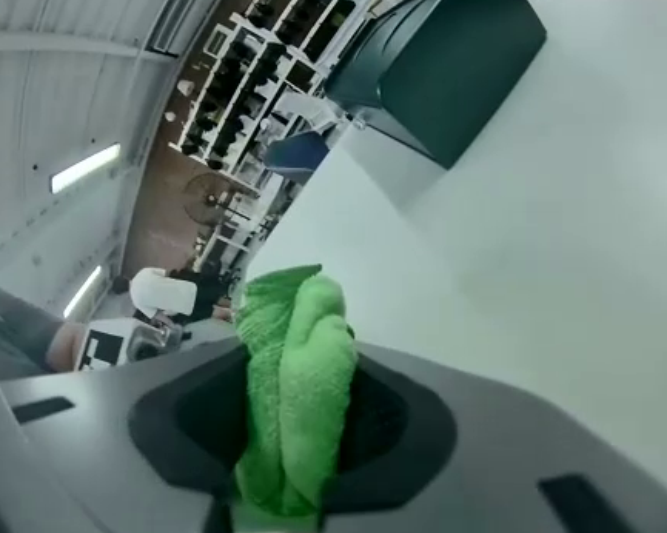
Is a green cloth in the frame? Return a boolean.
true
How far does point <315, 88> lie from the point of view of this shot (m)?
2.544 m
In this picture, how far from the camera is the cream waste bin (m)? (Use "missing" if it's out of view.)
missing
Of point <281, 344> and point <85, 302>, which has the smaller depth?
point <281, 344>
